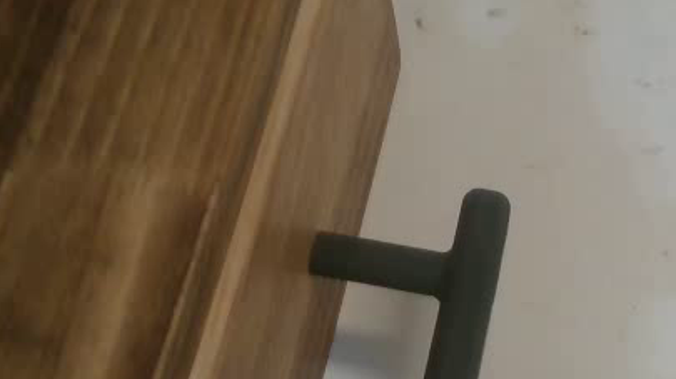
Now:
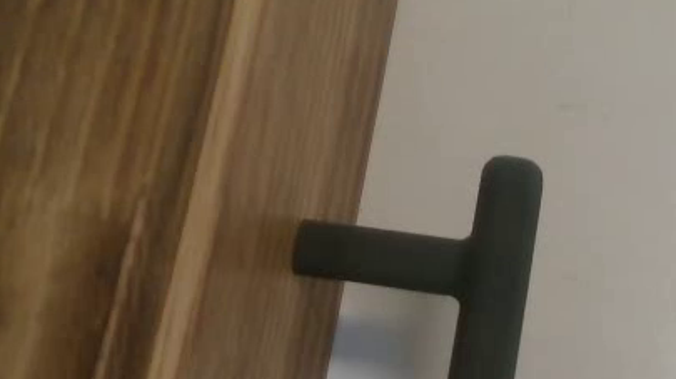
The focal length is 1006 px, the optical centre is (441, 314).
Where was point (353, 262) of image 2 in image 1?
[355, 267]
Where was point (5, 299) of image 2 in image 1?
[112, 250]
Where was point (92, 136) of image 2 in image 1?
[182, 138]
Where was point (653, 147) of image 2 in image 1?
[601, 203]
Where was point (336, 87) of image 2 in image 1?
[349, 133]
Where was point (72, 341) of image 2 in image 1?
[160, 282]
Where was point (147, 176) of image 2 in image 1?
[221, 169]
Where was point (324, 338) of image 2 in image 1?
[324, 339]
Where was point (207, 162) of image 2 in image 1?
[262, 165]
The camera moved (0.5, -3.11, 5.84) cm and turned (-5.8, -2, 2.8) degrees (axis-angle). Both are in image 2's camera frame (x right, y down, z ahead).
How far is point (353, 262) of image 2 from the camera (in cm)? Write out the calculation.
Match in image 1: (355, 267)
Lens distortion: small
With the camera's turn undone = (355, 267) rotated by (5.8, 2, -2.8) degrees = (385, 168)
Parallax in y = 168 - 262 = -94 px
Pixels from centre = 168 - 314 = -146 px
Depth = (focal length * move down - pixels from centre * move ahead) / parallax = (1006 * (-3.11) - (-146) * 5.84) / (-94) = (-3128.66 - (-852.64)) / (-94) = -2276.02 / (-94) = 24.2 cm
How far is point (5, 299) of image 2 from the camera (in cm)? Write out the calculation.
Match in image 1: (112, 250)
Lens distortion: small
With the camera's turn undone = (112, 250) rotated by (5.8, 2, -2.8) degrees = (142, 163)
Parallax in x = 142 - 5 = 137 px
Pixels from centre = 142 - 441 = -299 px
Depth = (focal length * move right - pixels from centre * move ahead) / parallax = (1006 * 0.5 - (-299) * 5.84) / 137 = (503 - (-1746.16)) / 137 = 2249.16 / 137 = 16.4 cm
